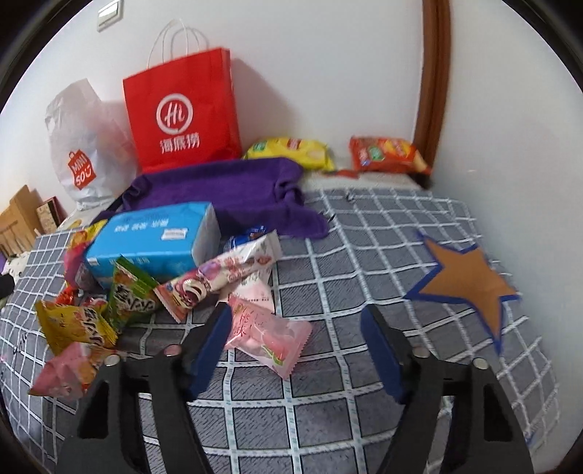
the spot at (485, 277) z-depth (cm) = 21
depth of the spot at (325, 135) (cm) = 50
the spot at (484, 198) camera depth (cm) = 33
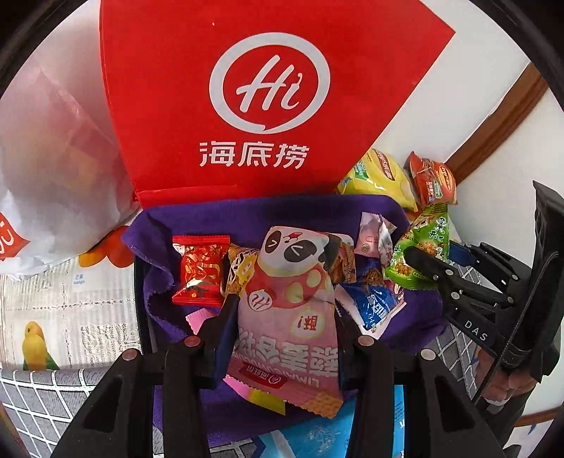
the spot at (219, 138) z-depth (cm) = 15
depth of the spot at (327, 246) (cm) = 9
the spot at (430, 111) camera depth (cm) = 27
